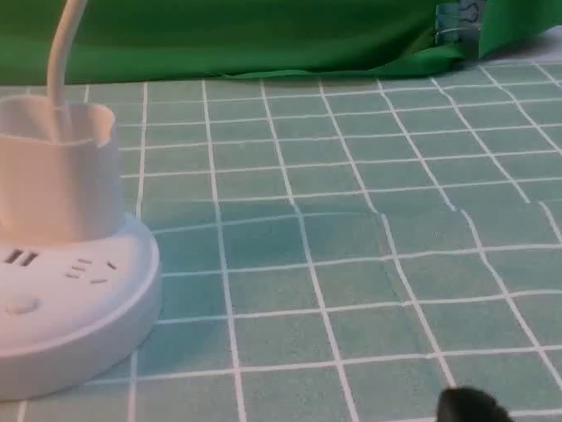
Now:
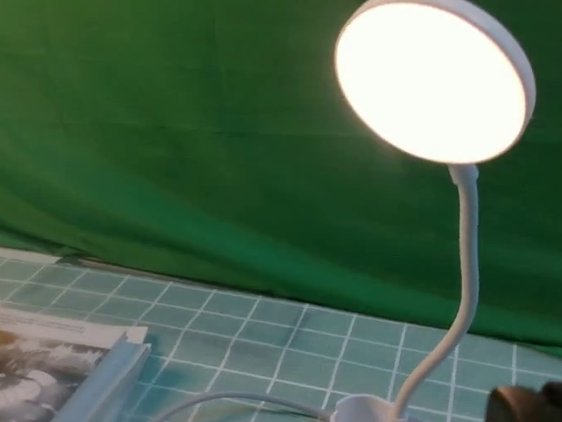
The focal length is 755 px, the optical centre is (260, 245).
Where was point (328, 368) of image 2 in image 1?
hidden
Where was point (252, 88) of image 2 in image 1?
out of view
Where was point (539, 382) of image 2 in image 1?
[230, 105]
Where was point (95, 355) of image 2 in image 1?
out of view
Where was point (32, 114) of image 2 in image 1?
out of view
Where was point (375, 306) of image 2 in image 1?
hidden
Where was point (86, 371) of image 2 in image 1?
out of view
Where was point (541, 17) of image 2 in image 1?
out of view
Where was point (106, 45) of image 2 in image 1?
out of view
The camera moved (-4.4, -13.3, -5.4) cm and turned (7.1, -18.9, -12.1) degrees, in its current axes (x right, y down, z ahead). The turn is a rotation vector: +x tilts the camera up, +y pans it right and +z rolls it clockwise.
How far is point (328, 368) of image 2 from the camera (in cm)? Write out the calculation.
Same point in image 1: hidden, so can't triangulate
Estimated depth ≈ 65.0 cm
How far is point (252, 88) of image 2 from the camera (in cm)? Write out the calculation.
Same point in image 1: out of view, so can't triangulate
Estimated depth ≈ 68.0 cm
